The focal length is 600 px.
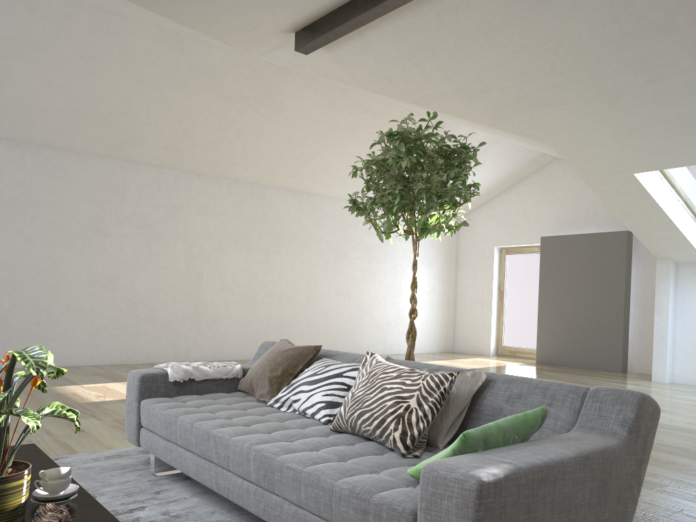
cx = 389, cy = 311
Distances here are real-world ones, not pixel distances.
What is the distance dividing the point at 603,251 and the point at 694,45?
5260 millimetres

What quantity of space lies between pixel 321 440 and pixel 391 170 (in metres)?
1.45

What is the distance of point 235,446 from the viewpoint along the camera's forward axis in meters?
2.35

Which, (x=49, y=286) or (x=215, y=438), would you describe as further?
(x=49, y=286)

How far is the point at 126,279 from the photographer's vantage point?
27.0 feet

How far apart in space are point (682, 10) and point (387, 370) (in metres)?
3.88

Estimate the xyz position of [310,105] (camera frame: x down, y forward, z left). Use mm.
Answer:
(-2689, 7873, 1028)

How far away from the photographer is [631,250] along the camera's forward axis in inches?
377

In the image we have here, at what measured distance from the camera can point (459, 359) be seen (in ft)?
35.8

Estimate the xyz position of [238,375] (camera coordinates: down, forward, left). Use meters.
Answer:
(0.38, 3.55, 0.89)

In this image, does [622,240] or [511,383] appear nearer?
[511,383]

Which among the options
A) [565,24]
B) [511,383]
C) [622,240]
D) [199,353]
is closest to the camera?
[511,383]

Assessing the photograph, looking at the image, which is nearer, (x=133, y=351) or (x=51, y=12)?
(x=51, y=12)

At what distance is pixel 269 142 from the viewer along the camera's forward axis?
27.8 ft

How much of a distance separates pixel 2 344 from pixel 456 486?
24.9 ft

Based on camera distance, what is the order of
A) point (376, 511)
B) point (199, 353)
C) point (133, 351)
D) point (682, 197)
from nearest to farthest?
point (376, 511)
point (682, 197)
point (133, 351)
point (199, 353)

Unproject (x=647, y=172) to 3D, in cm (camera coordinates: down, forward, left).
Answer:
(-157, 687, -293)

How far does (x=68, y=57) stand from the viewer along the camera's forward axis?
626 centimetres

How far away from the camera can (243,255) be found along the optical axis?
9.38 m

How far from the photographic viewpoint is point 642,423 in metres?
1.99

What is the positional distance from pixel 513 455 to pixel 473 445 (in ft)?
0.38

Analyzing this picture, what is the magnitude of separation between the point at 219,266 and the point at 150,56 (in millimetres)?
3346

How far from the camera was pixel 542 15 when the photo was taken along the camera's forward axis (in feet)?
16.2
